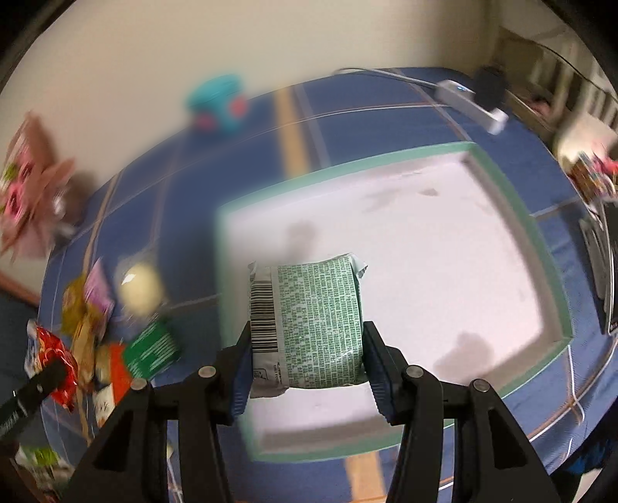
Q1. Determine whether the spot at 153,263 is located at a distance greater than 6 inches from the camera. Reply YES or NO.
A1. YES.

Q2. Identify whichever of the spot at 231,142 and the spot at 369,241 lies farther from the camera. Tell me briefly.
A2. My answer is the spot at 231,142.

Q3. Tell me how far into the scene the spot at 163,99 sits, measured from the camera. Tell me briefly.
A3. 12.4 inches from the camera.

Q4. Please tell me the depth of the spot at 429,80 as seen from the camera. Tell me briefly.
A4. Somewhere near 11.8 inches.

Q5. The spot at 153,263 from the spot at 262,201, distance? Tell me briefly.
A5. Roughly 6.4 inches.

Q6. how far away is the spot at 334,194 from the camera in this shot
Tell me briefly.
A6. Approximately 9.0 inches.

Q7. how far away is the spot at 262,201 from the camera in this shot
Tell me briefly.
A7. I'd say 8.8 inches.

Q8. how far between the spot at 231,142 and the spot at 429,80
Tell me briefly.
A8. Looks like 15.1 inches.

